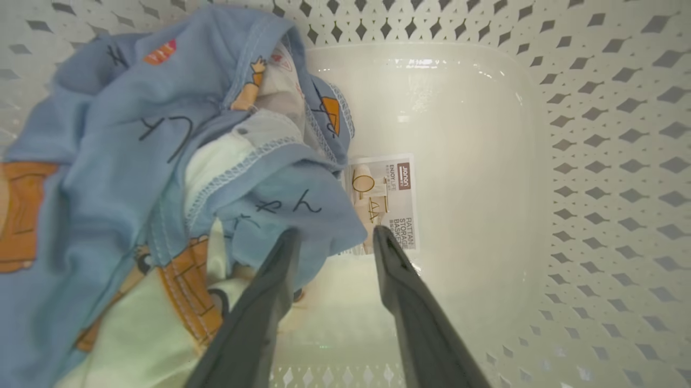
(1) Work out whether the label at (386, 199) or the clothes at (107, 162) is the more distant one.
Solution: The label
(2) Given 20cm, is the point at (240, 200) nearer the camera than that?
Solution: Yes
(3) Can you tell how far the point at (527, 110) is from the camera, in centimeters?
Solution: 13.1cm
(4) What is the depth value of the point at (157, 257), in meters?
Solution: 0.089m
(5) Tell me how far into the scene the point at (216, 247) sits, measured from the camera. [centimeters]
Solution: 10.1cm
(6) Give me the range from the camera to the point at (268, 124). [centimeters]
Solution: 9.7cm
